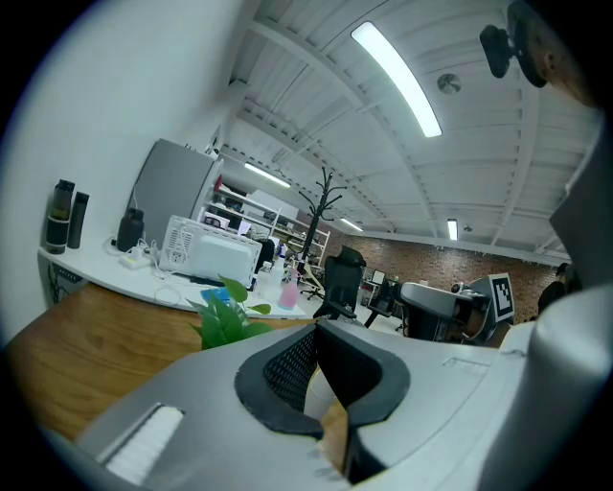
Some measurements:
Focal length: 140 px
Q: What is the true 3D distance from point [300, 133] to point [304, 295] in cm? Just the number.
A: 306
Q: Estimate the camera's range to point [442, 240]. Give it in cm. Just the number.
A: 312
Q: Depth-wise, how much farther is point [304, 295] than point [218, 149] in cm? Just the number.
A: 131
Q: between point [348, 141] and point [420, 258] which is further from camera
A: point [420, 258]
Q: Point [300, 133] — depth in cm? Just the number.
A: 193
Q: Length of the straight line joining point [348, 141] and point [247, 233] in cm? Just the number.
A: 193
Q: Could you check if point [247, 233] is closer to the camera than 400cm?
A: yes
